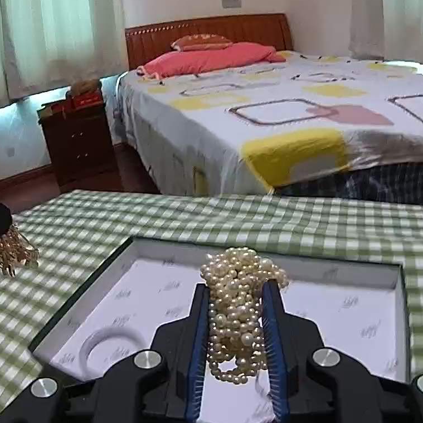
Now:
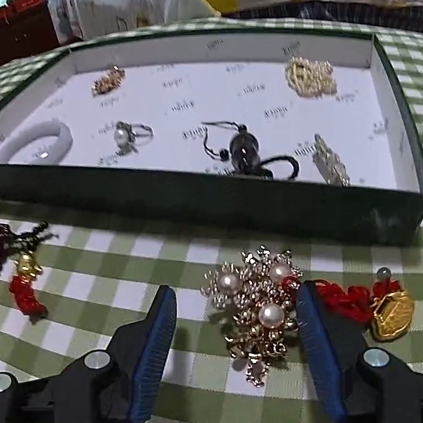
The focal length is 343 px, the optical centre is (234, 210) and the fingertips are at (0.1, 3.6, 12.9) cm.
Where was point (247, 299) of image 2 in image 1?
out of view
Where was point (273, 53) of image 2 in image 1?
[315, 275]
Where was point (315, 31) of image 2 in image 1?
[353, 258]
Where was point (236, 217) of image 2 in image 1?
out of view
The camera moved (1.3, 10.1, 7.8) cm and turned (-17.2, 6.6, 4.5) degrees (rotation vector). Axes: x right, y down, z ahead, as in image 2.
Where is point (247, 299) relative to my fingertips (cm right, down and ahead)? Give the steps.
In image 1: out of view, so can't triangulate
Depth ≈ 12.6 cm
Right of the camera = (x - centre x) · depth / focal length = (247 - 234) · 12.6 / 343 = 0.5 cm
Down from the camera = (y - centre y) · depth / focal length = (299 - 210) · 12.6 / 343 = 3.3 cm
Offset = (right, down, depth) - fingertips = (0.5, 3.3, 12.6) - (0.1, 3.6, 12.9) = (0.4, -0.3, -0.3) cm
Is that point where the fingertips would close? yes
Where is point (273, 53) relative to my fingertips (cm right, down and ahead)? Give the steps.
In image 1: (315, 275)
Lens distortion: too large to triangulate
Depth ≈ 29.3 cm
Right of the camera ≈ 3.7 cm
Down from the camera ≈ -14.5 cm
Offset = (right, down, depth) - fingertips = (3.7, -14.5, 29.3) - (0.1, 3.6, 12.9) = (3.6, -18.1, 16.4) cm
Is that point where the fingertips would close? no
